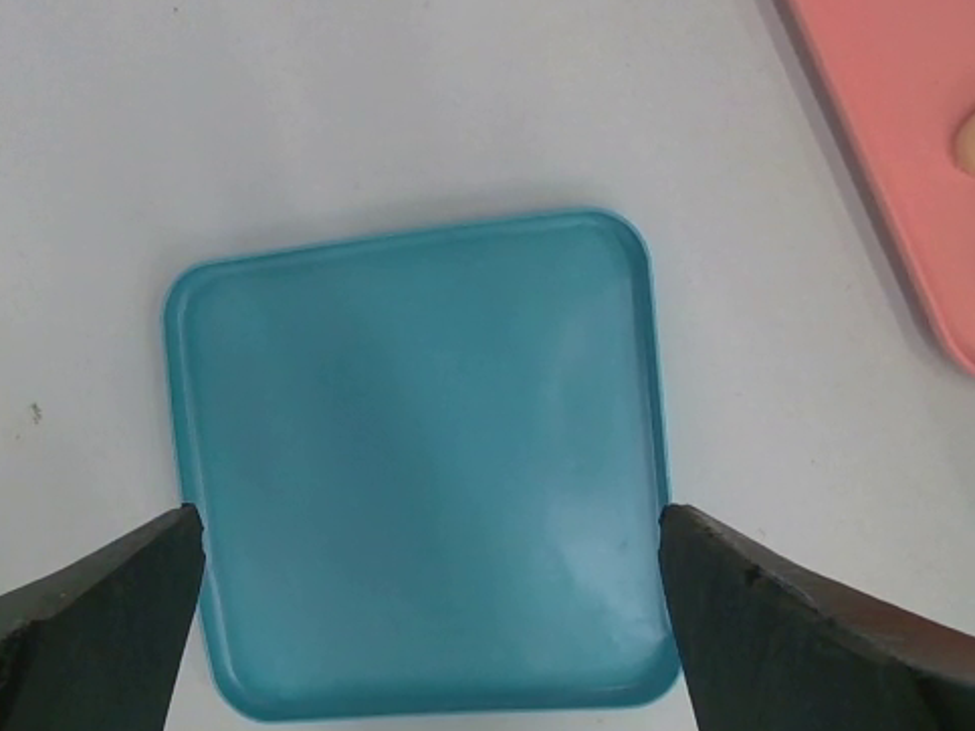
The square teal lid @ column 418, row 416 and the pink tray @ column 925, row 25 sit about 21.8 centimetres from each other.
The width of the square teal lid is 18.7 centimetres.
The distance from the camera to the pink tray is 26.0 centimetres.
